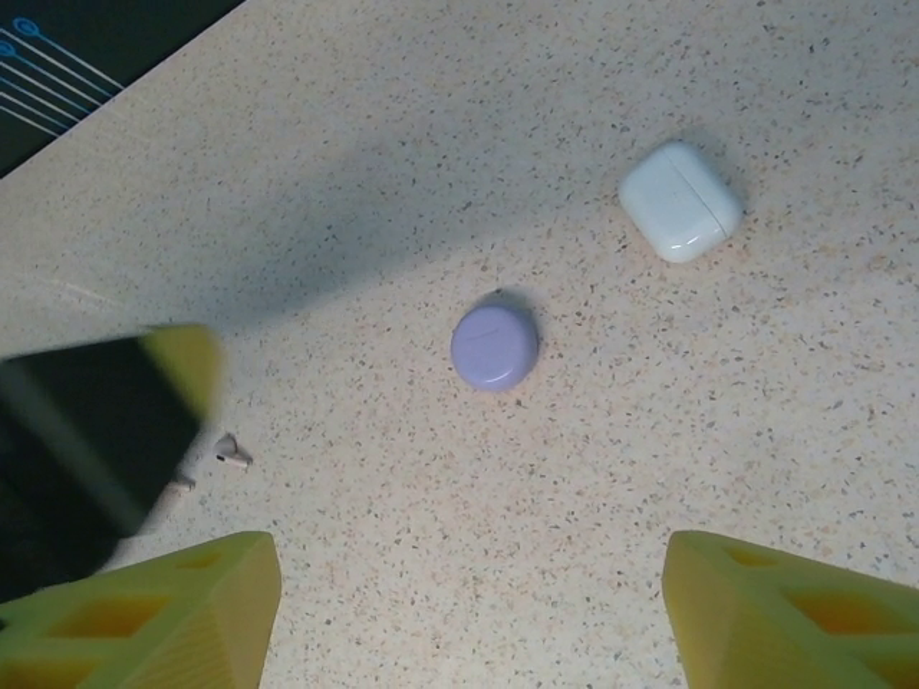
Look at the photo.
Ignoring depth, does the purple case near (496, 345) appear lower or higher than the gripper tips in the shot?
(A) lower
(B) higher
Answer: B
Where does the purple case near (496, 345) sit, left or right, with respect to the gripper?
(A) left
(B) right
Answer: B
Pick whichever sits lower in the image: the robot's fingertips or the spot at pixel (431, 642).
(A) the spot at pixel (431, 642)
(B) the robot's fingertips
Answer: A
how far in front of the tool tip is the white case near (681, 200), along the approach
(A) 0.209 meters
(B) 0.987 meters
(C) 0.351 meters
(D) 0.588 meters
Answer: A
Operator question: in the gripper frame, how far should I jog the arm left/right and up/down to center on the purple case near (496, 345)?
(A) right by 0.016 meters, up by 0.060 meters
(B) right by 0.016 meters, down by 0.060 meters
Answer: B
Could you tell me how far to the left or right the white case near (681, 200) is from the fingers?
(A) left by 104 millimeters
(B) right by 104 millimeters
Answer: B
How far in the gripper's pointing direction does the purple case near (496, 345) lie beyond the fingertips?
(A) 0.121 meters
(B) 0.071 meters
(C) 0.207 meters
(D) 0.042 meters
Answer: C
